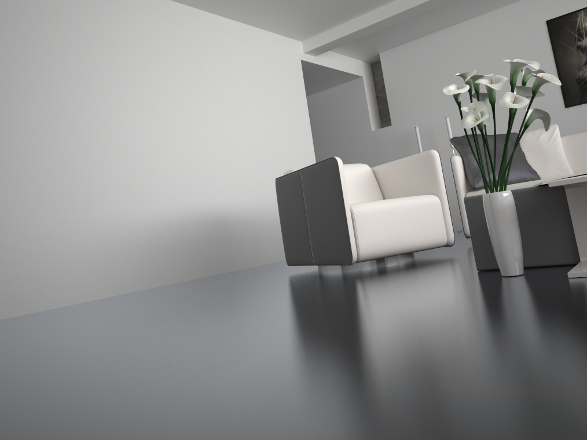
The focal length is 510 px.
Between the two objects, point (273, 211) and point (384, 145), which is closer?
point (273, 211)

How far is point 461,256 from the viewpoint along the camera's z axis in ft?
9.76

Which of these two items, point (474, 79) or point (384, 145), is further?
point (384, 145)

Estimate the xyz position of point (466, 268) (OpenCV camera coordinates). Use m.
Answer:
(0.78, 0.22, 2.34)

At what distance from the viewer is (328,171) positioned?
292 centimetres

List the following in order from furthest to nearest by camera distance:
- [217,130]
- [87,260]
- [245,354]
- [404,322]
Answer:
[217,130] → [87,260] → [404,322] → [245,354]

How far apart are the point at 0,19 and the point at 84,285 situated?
1890 mm

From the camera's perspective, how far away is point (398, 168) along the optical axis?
11.3ft

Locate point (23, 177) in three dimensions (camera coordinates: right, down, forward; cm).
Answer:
(-177, -28, 334)

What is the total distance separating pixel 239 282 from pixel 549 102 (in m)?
4.18

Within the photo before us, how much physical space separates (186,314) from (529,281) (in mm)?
1318

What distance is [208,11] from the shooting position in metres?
4.78

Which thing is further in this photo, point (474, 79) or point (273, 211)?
point (273, 211)

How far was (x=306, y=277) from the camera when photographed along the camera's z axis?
304cm

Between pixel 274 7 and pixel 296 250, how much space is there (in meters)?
2.75

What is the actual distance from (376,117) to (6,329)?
218 inches

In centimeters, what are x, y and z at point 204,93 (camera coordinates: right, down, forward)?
(-83, -117, 464)

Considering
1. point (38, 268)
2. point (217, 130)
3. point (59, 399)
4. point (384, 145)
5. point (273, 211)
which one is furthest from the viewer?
point (384, 145)

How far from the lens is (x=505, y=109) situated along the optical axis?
580cm

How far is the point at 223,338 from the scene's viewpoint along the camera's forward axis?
1.52 meters

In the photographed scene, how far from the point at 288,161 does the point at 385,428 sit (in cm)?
483

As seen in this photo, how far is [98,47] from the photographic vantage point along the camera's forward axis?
12.6ft

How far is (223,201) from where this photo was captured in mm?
4668
